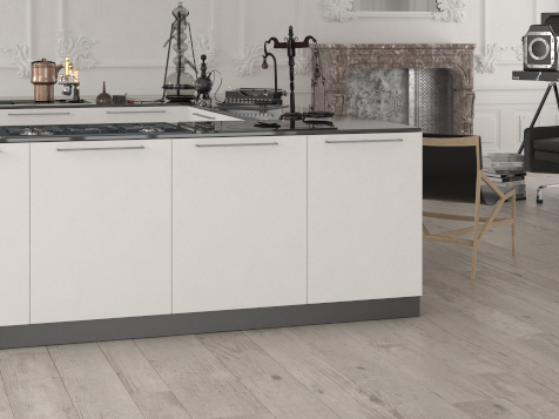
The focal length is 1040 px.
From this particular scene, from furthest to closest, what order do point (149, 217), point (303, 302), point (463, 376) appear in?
point (303, 302)
point (149, 217)
point (463, 376)

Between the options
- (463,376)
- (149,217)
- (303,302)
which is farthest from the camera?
(303,302)

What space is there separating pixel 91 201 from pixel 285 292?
993mm

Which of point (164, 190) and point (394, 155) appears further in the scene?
point (394, 155)

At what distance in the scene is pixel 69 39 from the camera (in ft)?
29.9

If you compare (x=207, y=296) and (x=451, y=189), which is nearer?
(x=207, y=296)

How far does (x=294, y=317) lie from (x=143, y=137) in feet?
3.56

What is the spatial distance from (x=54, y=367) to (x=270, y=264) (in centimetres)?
109

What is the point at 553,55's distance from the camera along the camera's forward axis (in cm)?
884

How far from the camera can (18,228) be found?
14.3ft

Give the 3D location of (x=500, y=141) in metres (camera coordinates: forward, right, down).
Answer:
(10.85, 2.24, -0.71)

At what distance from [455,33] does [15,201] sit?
7.03m

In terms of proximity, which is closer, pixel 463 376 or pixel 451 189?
pixel 463 376

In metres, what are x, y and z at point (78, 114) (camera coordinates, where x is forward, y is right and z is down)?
(6.38, -1.25, -0.58)

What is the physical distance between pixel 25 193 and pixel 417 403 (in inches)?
69.3

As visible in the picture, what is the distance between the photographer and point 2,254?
14.2 ft

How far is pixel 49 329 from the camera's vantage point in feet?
14.7

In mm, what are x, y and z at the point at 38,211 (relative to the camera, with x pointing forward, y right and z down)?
(4361, -1014, 15)

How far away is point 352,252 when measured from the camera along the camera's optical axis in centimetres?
490

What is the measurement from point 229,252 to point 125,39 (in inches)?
201

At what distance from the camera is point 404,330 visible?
485cm

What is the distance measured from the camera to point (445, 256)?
643 cm

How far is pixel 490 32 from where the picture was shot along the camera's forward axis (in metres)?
10.6
